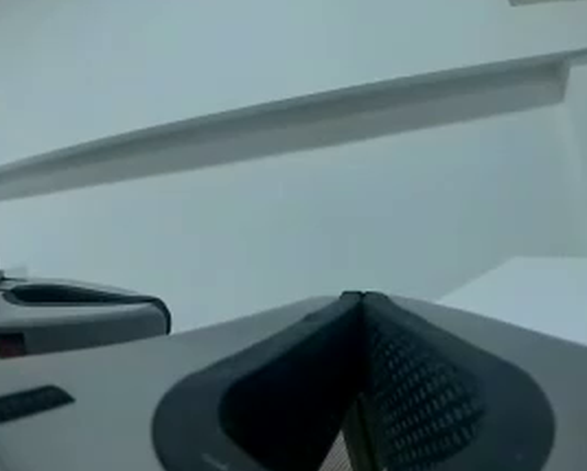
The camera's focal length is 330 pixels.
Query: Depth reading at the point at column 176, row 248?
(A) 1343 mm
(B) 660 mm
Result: (A)
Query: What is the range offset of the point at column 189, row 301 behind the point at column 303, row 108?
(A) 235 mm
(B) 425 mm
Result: (A)
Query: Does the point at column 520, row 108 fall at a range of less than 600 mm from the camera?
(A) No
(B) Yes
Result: (A)
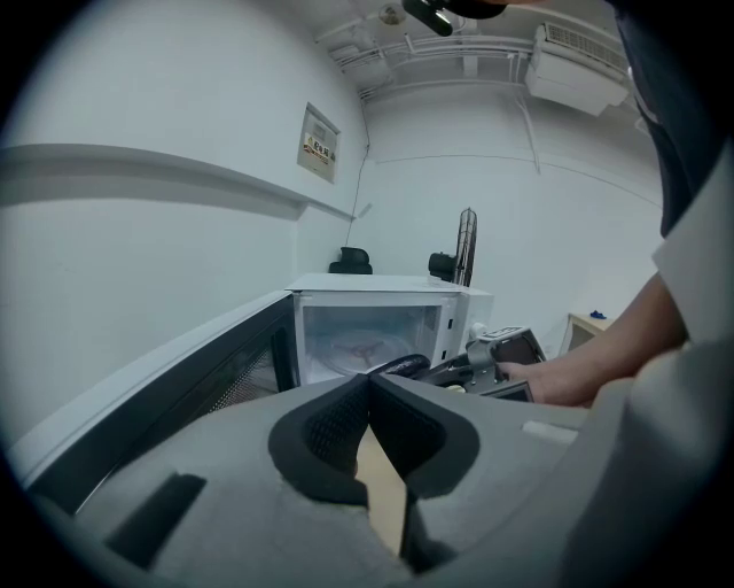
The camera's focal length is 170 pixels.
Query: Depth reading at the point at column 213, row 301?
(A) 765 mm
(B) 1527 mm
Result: (A)
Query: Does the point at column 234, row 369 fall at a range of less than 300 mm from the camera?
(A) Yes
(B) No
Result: (A)
